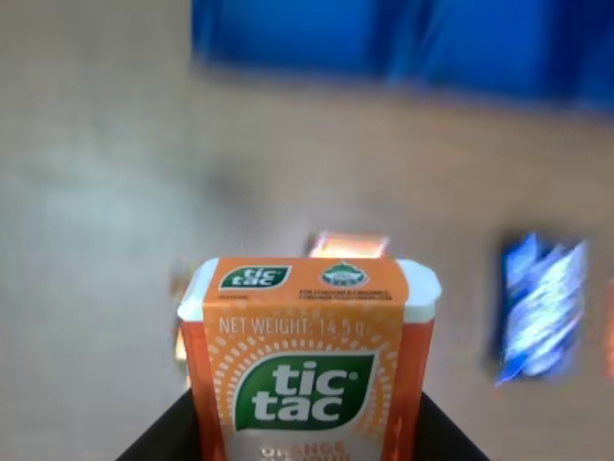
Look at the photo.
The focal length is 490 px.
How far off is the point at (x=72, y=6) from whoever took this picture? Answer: ~241 mm.
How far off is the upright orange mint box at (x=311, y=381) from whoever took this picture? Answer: ~72 mm.
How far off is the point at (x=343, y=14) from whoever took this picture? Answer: ~257 mm.
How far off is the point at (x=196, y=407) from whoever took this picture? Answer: ~77 mm.
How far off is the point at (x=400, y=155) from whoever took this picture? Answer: ~273 mm.
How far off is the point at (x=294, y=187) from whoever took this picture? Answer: ~264 mm.
